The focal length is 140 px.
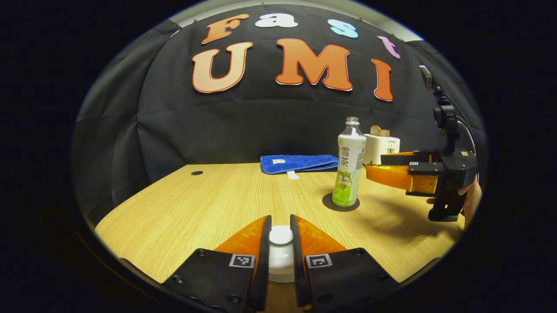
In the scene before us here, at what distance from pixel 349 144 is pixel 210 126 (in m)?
0.572

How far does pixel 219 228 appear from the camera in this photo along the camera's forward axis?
22.2cm

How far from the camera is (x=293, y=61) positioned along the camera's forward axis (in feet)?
1.532

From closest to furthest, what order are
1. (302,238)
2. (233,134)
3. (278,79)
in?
(302,238)
(278,79)
(233,134)

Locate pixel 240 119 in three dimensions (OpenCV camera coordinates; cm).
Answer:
(-16.9, -19.8, 57.3)

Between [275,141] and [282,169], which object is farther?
[275,141]

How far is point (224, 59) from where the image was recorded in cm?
44.7

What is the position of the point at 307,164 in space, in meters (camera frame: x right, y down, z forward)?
(0.113, 0.027, 0.555)

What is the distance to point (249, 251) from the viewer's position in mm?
78

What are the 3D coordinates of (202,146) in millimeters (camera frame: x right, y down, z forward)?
(-369, -68, 600)

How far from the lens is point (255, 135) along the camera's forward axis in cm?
60.4

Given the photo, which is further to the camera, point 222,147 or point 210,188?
point 222,147

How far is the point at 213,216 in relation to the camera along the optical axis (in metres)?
0.256

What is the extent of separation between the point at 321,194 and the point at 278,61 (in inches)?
24.51

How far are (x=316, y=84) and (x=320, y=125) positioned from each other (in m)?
0.211

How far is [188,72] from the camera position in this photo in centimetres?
43.1

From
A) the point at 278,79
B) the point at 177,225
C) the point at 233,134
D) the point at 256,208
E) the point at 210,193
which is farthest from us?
the point at 233,134

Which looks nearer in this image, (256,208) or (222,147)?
(256,208)

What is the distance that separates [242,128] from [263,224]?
541 mm

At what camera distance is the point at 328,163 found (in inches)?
21.05

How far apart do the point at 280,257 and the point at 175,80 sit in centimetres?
80.0

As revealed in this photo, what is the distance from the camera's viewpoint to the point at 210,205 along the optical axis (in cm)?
30.2

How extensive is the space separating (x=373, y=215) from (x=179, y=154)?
0.819 metres
